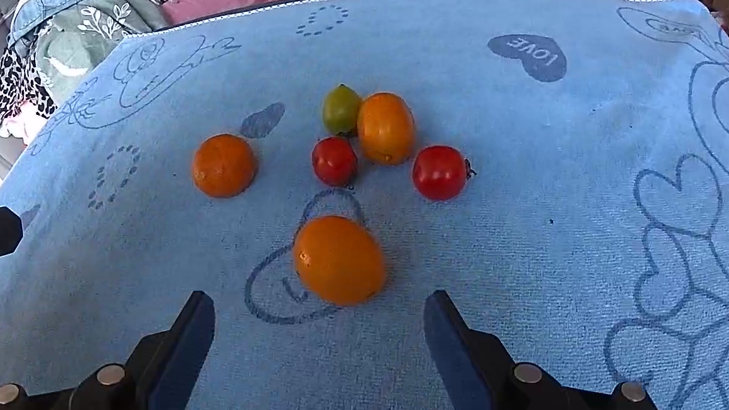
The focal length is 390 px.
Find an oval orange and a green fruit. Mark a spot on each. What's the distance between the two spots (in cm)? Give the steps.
Oval orange: pixel (224, 166), depth ~ 22.1 cm
Green fruit: pixel (343, 104), depth ~ 22.9 cm
Gap across the image ~ 8.0 cm
Depth gap = 22.9 - 22.1 = 0.8 cm
Total distance = sqrt(gap across the image**2 + depth gap**2) = sqrt(8.0**2 + 0.8**2) = 8.0 cm
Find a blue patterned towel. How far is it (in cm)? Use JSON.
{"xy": [635, 228], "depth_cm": 14.9}
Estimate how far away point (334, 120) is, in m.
0.232
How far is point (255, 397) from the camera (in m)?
0.155
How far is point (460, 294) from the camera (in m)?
0.162
